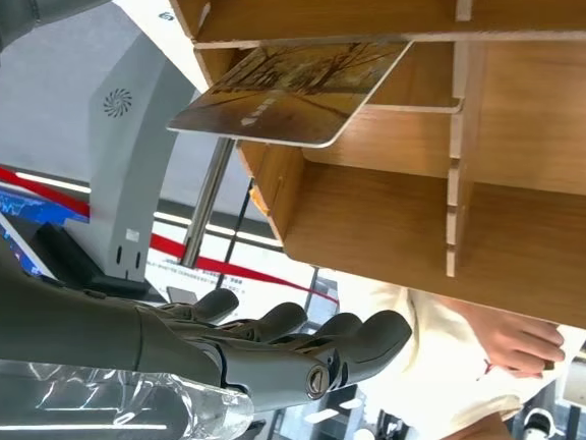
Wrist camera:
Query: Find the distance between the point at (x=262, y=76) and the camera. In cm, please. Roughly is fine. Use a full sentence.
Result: Relative to the camera, the point at (x=262, y=76) sits at a depth of 14 centimetres.
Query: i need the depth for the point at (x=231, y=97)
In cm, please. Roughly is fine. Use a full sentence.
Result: Along the camera's viewing axis, the point at (x=231, y=97) is 13 centimetres out.
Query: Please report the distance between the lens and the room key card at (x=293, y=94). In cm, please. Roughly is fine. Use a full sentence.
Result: The distance from the camera to the room key card at (x=293, y=94) is 13 centimetres.
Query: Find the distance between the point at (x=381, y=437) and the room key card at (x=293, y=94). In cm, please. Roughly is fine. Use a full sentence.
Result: A straight line from the point at (x=381, y=437) to the room key card at (x=293, y=94) would be 199 centimetres long.
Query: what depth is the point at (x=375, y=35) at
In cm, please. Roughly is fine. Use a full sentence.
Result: From the viewpoint of this photo, the point at (x=375, y=35) is 14 centimetres away.
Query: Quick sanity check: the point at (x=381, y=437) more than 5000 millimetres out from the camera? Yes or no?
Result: No
